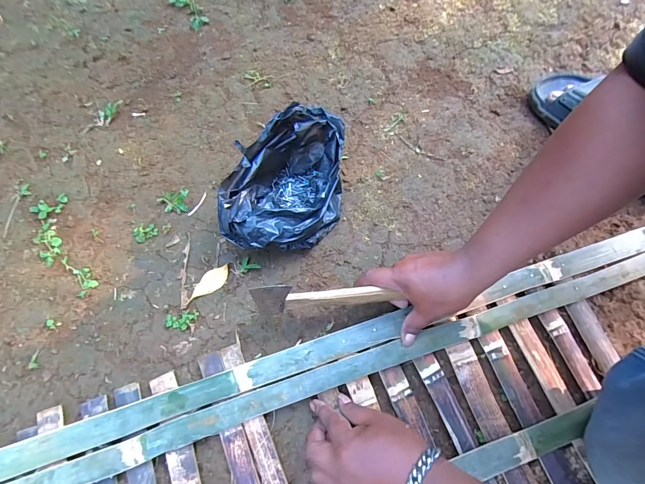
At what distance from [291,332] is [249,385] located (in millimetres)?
84

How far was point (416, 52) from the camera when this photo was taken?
668mm

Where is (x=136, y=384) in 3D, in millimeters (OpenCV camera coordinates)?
(-234, 179, 430)

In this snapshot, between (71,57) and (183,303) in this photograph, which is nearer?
(183,303)

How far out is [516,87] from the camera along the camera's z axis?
2.075 feet

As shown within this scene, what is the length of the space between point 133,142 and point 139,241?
19.4 cm

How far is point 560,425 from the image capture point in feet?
1.357

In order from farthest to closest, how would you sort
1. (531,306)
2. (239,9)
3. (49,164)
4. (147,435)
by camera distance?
(239,9) > (49,164) > (531,306) > (147,435)

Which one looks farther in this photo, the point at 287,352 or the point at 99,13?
the point at 99,13

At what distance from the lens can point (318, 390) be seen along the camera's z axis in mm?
418

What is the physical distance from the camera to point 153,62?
672mm

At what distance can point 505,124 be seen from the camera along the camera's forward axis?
23.81 inches

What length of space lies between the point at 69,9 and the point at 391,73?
27.27 inches

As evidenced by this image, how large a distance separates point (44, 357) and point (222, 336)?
0.789 ft

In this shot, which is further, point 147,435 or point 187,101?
point 187,101

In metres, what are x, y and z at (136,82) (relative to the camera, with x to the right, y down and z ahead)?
(-0.353, -0.303, 0.647)

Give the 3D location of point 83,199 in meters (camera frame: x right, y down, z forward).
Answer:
(-0.386, -0.068, 0.551)

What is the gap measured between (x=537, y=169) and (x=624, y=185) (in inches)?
2.56

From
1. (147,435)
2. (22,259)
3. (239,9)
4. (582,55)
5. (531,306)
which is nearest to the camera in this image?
(147,435)

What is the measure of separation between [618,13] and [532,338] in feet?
2.374

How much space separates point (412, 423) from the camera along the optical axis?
0.416 meters

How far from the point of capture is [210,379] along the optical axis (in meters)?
0.426

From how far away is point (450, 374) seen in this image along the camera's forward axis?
17.71 inches
